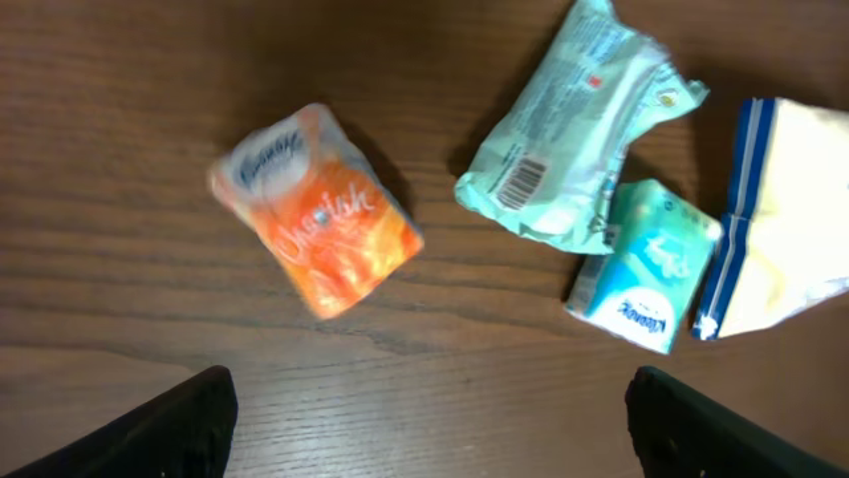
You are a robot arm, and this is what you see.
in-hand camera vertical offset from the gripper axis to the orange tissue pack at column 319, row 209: up by 0.5 inches
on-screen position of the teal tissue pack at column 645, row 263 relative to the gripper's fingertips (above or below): above
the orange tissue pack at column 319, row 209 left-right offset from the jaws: left by 1.5 inches
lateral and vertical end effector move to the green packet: right by 2.4 inches; up by 1.4 inches
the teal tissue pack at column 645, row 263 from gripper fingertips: 5.9 inches
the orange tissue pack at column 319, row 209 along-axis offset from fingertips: 3.0 inches
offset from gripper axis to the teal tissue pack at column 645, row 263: right by 4.1 inches; down by 1.1 inches
